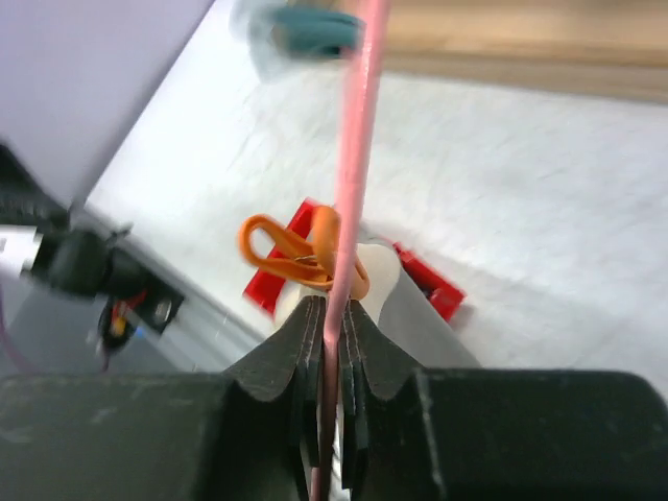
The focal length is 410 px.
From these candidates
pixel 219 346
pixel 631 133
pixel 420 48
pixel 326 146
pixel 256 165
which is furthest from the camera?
pixel 256 165

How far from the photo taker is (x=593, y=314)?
0.347 metres

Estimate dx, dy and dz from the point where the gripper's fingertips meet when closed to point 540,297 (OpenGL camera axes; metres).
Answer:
(0.192, -0.026, -0.221)

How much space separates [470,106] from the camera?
0.471 metres

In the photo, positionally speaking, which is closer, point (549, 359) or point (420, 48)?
point (549, 359)

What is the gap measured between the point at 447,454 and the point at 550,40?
53.9 centimetres

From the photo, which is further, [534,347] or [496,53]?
[496,53]

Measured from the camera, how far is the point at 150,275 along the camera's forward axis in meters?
0.601

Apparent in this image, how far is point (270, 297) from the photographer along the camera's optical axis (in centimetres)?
43.2

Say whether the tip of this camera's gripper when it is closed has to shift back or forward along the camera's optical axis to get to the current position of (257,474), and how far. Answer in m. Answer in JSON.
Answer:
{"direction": "back", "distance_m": 0.097}

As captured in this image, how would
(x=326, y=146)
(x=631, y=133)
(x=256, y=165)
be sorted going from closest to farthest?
(x=631, y=133) → (x=326, y=146) → (x=256, y=165)

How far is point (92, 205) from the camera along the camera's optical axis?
2.474ft

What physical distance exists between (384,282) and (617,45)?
425mm

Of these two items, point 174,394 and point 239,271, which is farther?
point 239,271

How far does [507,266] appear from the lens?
39.2cm

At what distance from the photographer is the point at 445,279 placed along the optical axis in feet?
1.250

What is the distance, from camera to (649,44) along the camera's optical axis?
399mm

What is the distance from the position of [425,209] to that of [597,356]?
211mm

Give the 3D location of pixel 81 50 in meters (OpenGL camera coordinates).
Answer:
(-0.420, 0.333, -0.682)

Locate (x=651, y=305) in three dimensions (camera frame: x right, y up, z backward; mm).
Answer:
(261, -46, -332)

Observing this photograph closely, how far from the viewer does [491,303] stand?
38.8cm

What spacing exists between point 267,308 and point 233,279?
14.5cm

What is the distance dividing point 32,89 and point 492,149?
70.3 centimetres

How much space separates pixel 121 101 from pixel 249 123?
30.7 centimetres

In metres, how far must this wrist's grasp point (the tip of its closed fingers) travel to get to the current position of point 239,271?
0.408

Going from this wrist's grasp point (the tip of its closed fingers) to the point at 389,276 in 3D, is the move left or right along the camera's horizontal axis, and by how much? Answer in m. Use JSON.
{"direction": "right", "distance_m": 0.027}

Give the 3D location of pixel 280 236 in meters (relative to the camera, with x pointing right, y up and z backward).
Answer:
(-0.017, 0.004, -0.139)
